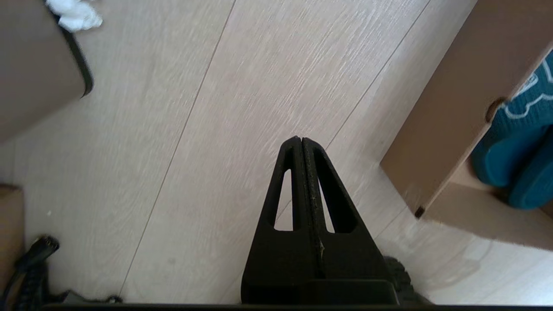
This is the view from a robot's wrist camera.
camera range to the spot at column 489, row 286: 61.3 cm.
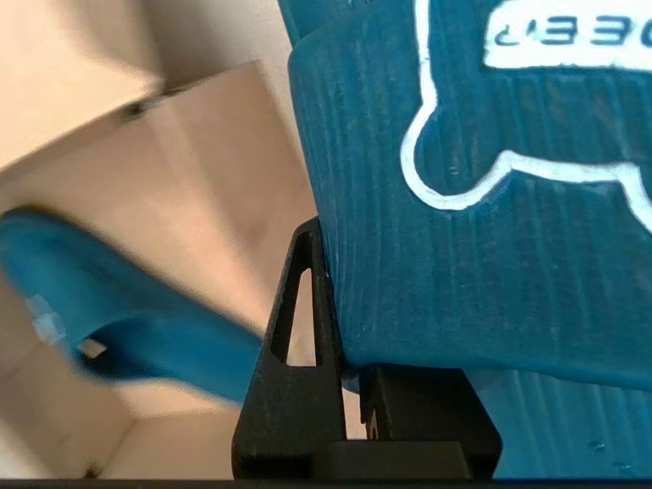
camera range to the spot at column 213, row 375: 40.5 cm.
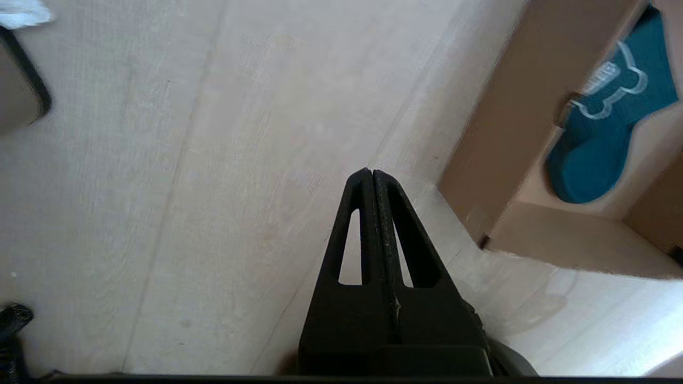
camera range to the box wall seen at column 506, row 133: 31.5 cm.
